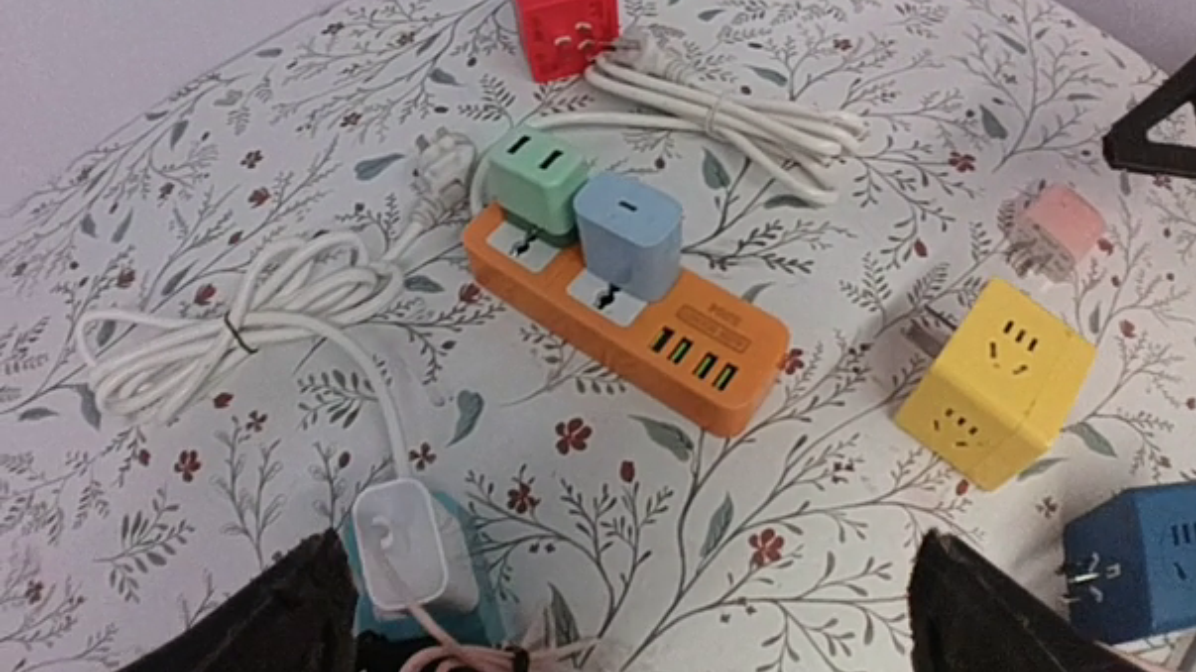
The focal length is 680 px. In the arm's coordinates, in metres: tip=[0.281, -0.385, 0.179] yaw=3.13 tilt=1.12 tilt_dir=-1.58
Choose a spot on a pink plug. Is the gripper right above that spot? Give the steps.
Pink plug: pixel (1060, 226)
Spot straight below the gripper: (636, 651)
Gap right in the image ≈ 0.227 m
Gap up in the image ≈ 0.182 m
Image right, in the arm's axes = (cos(yaw), sin(yaw)) = (cos(3.13), sin(3.13)) = (-1.000, 0.012)
Image up, in the arm's axes = (-sin(yaw), cos(yaw)) = (-0.012, -1.000)
Move = gap right × image right + gap up × image up = 0.227 × (-1.000, 0.012) + 0.182 × (-0.012, -1.000) = (-0.229, -0.179) m
New position = tip + move = (0.281, -0.385) + (-0.229, -0.179) = (0.052, -0.564) m
Length of the move = √((-0.229)² + (-0.179)²) = 0.291 m
Lined up (within 0.02 m)? 0.291 ≥ 0.02, so no
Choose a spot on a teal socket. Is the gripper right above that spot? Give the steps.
Teal socket: pixel (536, 177)
Spot straight below the gripper: (636, 651)
Gap right in the image ≈ -0.041 m
Gap up in the image ≈ 0.176 m
Image right, in the arm's axes = (cos(yaw), sin(yaw)) = (cos(3.13), sin(3.13)) = (-1.000, 0.012)
Image up, in the arm's axes = (-sin(yaw), cos(yaw)) = (-0.012, -1.000)
Move = gap right × image right + gap up × image up = -0.041 × (-1.000, 0.012) + 0.176 × (-0.012, -1.000) = (0.039, -0.176) m
New position = tip + move = (0.281, -0.385) + (0.039, -0.176) = (0.320, -0.561) m
Length of the move = √(0.039² + (-0.176)²) = 0.180 m
Lined up (within 0.02 m)? 0.180 ≥ 0.02, so no
